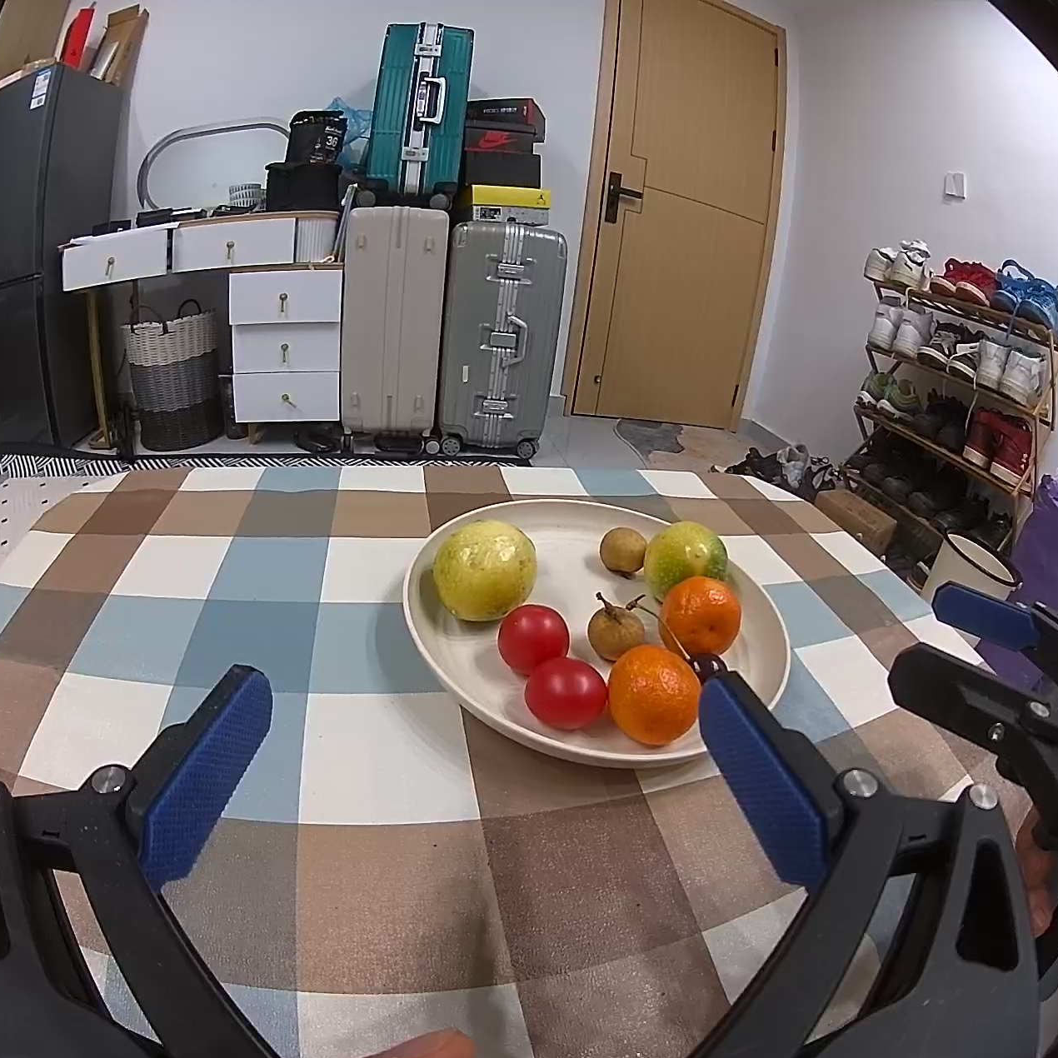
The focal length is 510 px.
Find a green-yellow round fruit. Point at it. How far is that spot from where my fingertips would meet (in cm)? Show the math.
Where the fingertips would meet: pixel (482, 654), depth: about 13.1 cm
Green-yellow round fruit: pixel (486, 566), depth: about 22.6 cm
Forward = object depth - fingertip depth = 22.6 - 13.1 = 9.5 cm
Right of the fingertips: about 0.2 cm
Down from the fingertips: about -1.5 cm
Straight-line distance = sqrt(forward^2 + right^2 + down^2) = sqrt(9.5^2 + 0.2^2 + (-1.5)^2) = 9.6 cm
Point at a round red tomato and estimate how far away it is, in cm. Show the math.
Pixel: (531, 633)
Edges: (500, 654), (562, 619)
Span in pixels = sqrt((562 - 500)^2 + (654 - 619)^2) = 71 px
Real span: about 3.0 cm
Depth = focal length * real span / span in pixels = 510 * 3.0 / 71 = 21.5 cm
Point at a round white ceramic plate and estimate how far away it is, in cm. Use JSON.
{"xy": [564, 531], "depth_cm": 32.4}
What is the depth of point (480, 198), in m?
1.340
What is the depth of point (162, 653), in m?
0.207
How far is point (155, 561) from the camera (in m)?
0.267
